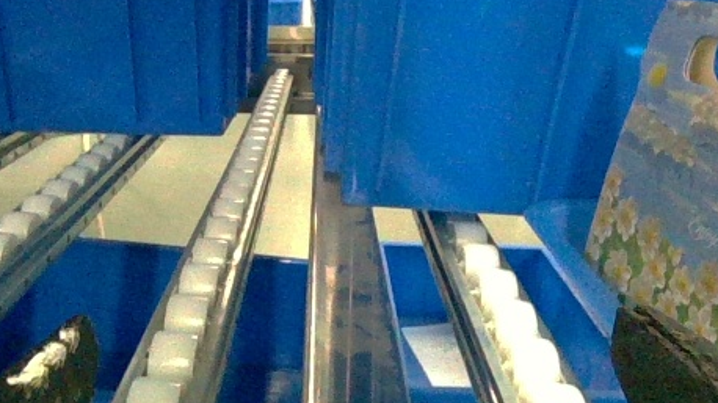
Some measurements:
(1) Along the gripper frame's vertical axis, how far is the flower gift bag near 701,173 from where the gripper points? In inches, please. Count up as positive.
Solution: -2.2
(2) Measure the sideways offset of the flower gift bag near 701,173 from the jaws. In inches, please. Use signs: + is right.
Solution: +6.0
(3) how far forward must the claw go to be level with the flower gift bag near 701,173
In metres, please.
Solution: 0.151
